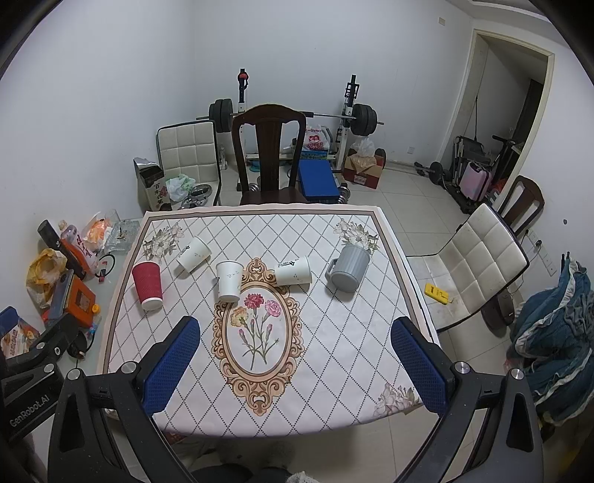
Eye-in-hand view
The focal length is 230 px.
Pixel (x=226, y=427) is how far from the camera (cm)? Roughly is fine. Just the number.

36

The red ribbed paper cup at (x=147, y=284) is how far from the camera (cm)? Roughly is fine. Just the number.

49

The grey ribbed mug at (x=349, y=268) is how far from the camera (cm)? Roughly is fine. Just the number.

55

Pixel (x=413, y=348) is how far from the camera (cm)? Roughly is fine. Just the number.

9

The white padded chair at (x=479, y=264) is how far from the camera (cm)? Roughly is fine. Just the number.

83

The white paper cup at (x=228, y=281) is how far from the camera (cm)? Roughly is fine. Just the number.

53

